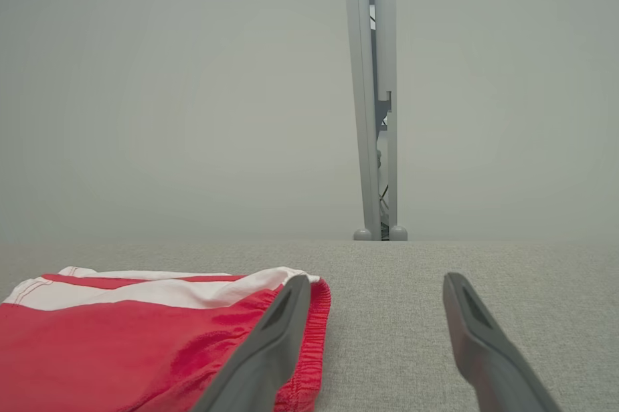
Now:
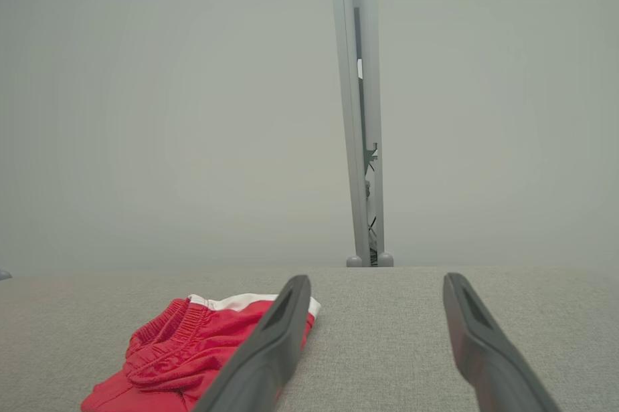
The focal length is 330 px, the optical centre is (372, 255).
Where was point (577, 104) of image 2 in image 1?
out of view
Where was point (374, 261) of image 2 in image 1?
[385, 236]
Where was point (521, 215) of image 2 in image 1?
[560, 183]
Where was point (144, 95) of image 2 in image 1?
[116, 36]
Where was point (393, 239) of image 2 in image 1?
[406, 210]
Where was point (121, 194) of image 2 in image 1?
[99, 157]
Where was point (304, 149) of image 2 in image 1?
[304, 101]
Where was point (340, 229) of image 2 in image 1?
[346, 197]
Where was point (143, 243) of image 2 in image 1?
[127, 213]
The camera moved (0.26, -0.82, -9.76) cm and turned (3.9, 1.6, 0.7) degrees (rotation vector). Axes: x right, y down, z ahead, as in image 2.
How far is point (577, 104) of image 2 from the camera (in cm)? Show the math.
Same point in image 1: out of view, so can't triangulate
Depth by eye ≈ 63.2 cm
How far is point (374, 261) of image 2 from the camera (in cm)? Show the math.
Same point in image 1: (385, 236)
Lens distortion: small
Corrected for the turn = (385, 236) rotated by (-3.9, -1.6, -0.7) degrees = (376, 258)
Parallax in y = 258 − 261 = -3 px, too small to triangulate
Depth by eye ≈ 83.0 cm
